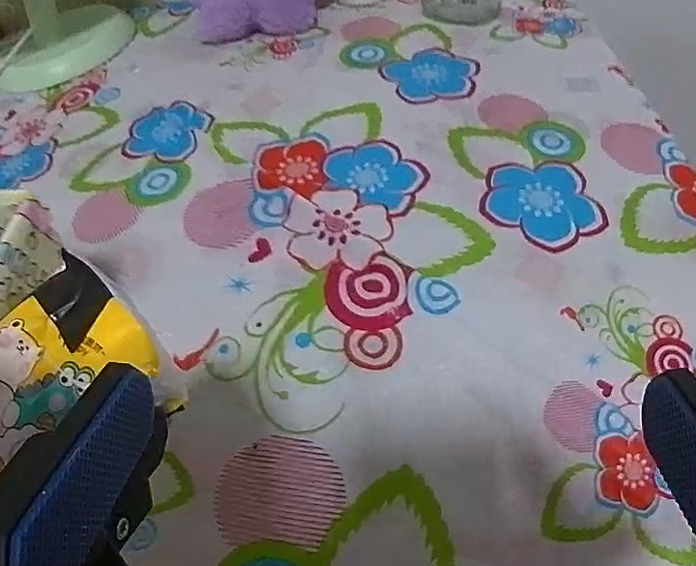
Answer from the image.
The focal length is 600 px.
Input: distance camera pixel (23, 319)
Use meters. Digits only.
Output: 0.140
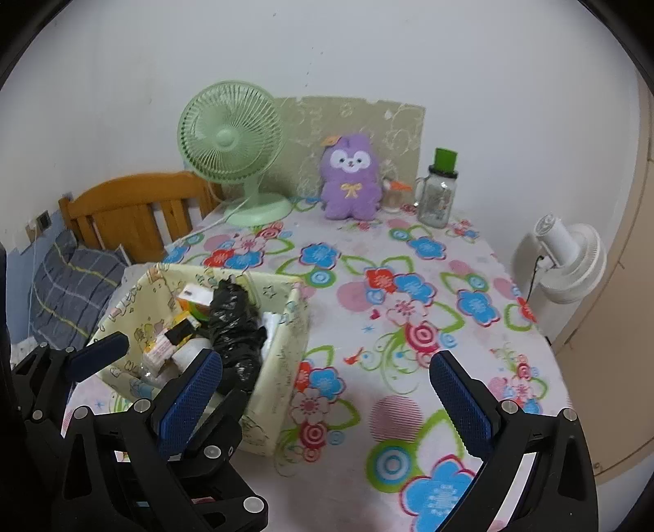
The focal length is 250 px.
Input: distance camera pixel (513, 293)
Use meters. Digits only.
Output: 0.371
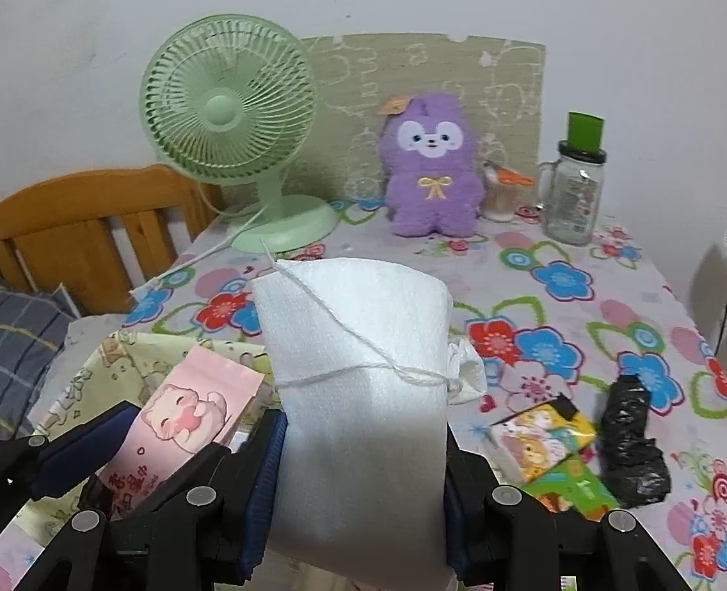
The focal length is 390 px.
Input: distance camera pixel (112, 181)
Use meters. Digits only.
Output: 0.639
